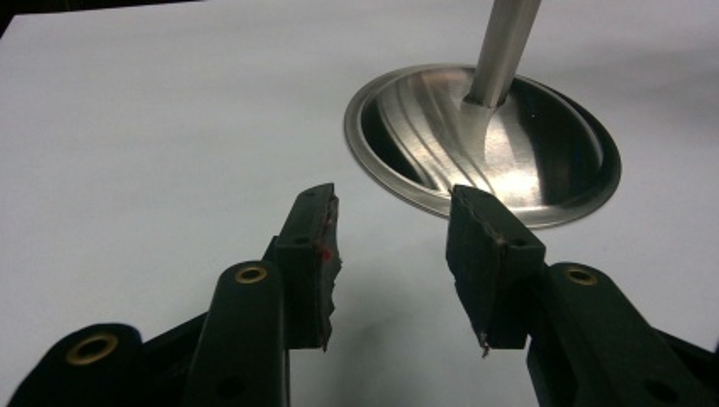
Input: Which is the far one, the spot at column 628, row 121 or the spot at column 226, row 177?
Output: spot at column 628, row 121
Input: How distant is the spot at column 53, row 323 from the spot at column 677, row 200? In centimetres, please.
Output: 26.3
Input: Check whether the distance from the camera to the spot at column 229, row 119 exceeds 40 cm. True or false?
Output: False.
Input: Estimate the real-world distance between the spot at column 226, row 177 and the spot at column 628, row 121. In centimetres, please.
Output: 23.2
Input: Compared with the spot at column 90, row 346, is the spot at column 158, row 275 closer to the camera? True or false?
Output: False.
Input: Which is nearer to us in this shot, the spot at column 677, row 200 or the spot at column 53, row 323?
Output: spot at column 53, row 323
